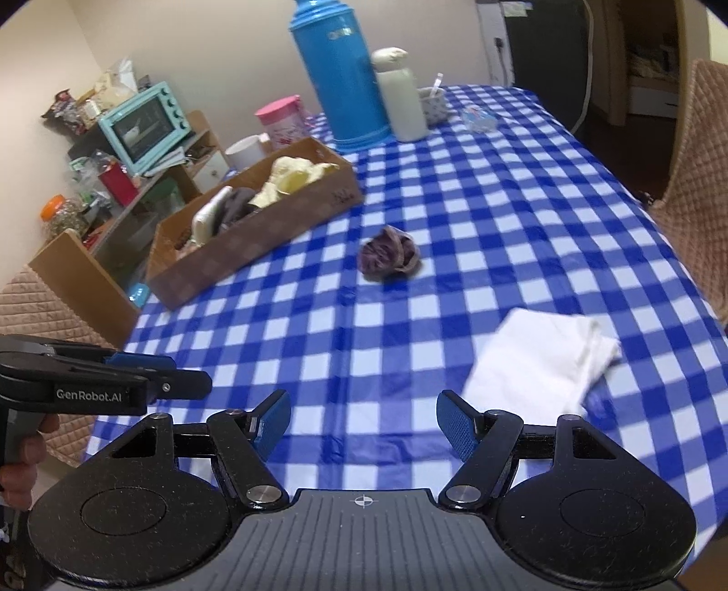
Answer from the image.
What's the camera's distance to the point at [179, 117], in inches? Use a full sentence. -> The camera sees the point at [179, 117] at a depth of 44.4 inches.
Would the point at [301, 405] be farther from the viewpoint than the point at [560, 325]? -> yes
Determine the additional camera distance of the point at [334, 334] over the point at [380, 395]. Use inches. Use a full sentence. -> How much farther the point at [334, 334] is than the point at [380, 395] from the camera: 2.2 inches.
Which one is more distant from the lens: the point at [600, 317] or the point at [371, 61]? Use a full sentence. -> Depth comparison of the point at [600, 317] and the point at [371, 61]: the farther is the point at [371, 61].
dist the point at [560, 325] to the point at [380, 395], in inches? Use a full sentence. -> The real-world distance between the point at [560, 325] and the point at [380, 395] is approximately 6.3 inches.
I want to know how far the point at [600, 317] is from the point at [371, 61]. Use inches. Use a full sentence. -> The real-world distance between the point at [600, 317] and the point at [371, 61] is approximately 21.6 inches.
